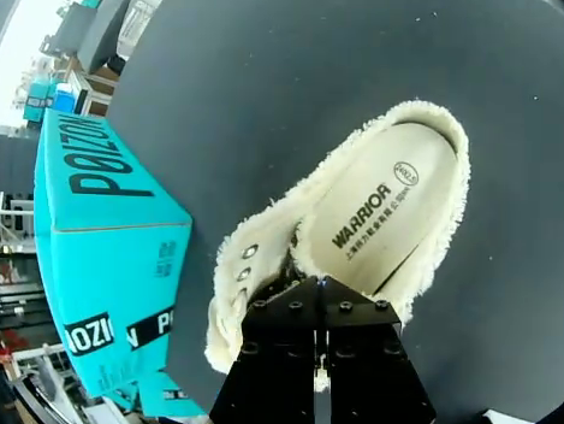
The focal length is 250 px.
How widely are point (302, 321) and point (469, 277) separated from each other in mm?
134

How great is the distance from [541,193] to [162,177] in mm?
387

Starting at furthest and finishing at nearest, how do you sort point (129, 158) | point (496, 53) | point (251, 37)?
point (129, 158) > point (251, 37) > point (496, 53)

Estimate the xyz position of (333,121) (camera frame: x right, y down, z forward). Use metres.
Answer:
(0.039, -0.071, 0.186)

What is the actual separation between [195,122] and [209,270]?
16.4cm

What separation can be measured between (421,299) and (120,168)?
353 millimetres

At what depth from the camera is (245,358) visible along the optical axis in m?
0.071

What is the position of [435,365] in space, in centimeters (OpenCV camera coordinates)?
(11.5, 12.8, 14.9)

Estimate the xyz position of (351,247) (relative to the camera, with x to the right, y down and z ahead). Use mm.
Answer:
(38, 20, 135)

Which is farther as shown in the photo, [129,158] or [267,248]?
[129,158]

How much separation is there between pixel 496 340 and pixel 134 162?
1.493 ft

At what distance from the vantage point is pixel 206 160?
25.7cm

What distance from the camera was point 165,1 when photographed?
354 mm

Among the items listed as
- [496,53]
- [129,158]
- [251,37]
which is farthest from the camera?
[129,158]

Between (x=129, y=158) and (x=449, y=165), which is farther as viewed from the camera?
(x=129, y=158)

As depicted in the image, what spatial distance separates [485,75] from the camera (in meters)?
0.122

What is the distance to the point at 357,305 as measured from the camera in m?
0.089

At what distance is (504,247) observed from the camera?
0.125 meters

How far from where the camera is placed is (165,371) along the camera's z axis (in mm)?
344

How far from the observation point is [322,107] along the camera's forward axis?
19.0 centimetres

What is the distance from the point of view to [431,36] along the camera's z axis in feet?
0.461

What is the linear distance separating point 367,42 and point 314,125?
0.087m
